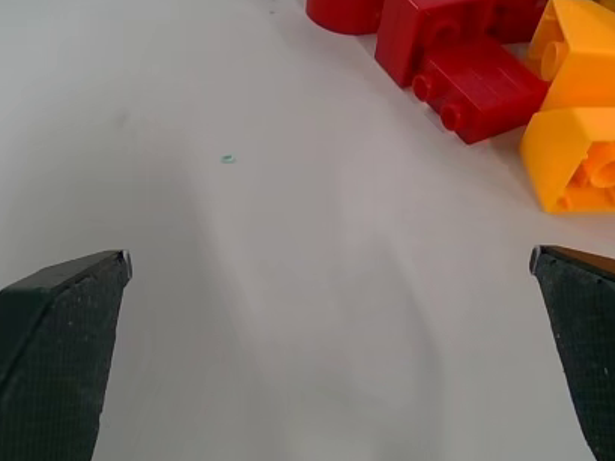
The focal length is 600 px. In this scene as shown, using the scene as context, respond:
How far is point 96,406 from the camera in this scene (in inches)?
3.35

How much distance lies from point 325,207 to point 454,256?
0.039 m

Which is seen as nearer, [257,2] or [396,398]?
[396,398]

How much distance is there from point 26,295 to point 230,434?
6.9 cm

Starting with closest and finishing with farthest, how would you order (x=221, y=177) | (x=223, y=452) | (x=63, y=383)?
(x=63, y=383), (x=223, y=452), (x=221, y=177)

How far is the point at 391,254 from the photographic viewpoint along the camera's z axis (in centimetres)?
16.7

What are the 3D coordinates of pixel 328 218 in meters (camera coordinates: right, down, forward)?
(0.006, -0.003, 0.171)

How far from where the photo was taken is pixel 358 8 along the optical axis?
0.702ft

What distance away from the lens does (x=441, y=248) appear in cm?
17.0

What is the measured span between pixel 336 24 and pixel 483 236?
10.0 cm

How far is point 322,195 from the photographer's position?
176mm

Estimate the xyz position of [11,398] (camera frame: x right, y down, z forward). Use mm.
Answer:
(-31, 18, 61)

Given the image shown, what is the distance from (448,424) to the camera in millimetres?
136

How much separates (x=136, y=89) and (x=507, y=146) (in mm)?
123

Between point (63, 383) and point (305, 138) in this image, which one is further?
point (305, 138)

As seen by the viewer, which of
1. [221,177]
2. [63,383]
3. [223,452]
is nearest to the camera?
[63,383]

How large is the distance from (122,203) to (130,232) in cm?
1.0

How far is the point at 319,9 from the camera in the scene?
0.220 meters

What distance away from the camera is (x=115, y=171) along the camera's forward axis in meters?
0.171

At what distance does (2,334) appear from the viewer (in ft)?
0.219

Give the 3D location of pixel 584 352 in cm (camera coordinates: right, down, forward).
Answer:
(4.1, 1.8, 8.7)

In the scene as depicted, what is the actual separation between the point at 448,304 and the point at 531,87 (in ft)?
0.260
